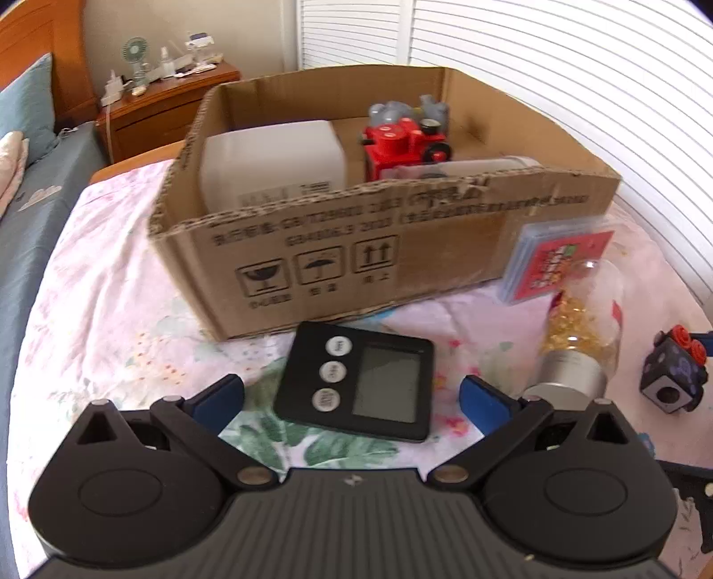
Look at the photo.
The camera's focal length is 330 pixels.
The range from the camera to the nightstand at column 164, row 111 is 30.1 in.
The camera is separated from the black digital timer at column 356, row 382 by 5.8 in.
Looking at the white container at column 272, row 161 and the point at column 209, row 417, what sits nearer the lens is the point at column 209, row 417.
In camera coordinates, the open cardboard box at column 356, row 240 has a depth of 5.2 in.
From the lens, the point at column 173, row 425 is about 3.0 in away.
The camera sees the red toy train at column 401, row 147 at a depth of 7.0 in.
